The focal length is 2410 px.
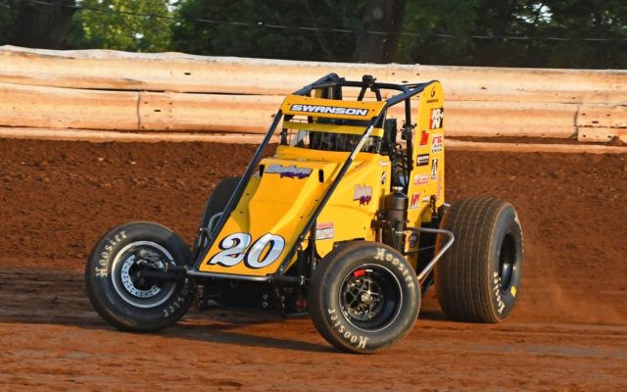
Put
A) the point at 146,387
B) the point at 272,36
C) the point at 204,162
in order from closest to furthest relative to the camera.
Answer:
the point at 146,387
the point at 204,162
the point at 272,36

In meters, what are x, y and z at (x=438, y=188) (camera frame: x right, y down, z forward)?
(0.97, -0.06, 18.72)

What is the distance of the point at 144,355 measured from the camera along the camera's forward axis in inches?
565

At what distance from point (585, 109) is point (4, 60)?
7097mm

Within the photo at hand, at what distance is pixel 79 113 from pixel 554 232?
6.77 m

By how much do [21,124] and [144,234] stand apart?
12.8 metres

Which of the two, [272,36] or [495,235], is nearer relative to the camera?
[495,235]

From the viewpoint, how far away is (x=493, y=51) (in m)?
41.2

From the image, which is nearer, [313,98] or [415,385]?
[415,385]

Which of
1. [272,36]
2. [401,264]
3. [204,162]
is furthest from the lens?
[272,36]

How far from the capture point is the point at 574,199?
27.1 metres

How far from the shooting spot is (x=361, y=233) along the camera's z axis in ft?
54.3

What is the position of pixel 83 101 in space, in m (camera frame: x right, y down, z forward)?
(-2.74, -1.13, 28.67)

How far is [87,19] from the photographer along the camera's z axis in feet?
193

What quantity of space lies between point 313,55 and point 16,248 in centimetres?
1879

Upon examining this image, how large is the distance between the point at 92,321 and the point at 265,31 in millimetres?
24239

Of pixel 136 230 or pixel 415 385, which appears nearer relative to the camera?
pixel 415 385

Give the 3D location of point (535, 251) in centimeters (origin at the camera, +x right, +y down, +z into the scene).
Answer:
(219, 55, 2375)

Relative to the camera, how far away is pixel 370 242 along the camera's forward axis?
50.4 feet

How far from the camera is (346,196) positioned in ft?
53.3

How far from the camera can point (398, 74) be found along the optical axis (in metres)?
29.5

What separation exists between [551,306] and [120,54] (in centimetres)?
1102

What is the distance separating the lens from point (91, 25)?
192 ft
